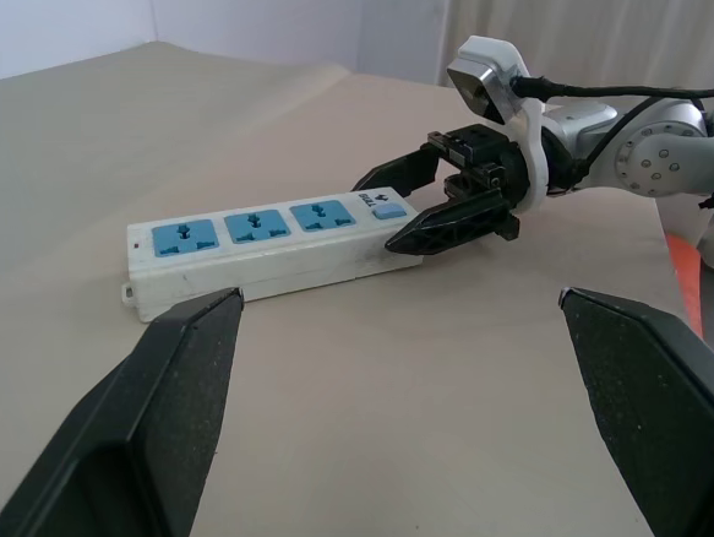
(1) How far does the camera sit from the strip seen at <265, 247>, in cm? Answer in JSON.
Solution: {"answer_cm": 27.8}
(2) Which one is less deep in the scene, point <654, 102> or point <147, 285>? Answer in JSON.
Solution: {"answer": "point <147, 285>"}
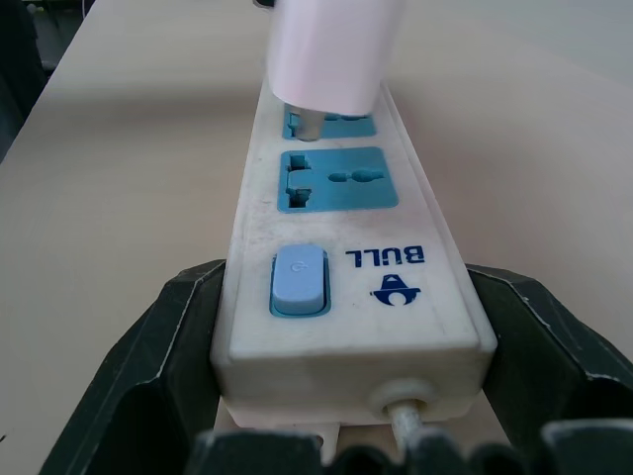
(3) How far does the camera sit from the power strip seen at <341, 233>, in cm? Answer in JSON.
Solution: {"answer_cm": 9.4}
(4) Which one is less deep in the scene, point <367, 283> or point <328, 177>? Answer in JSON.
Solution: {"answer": "point <367, 283>"}
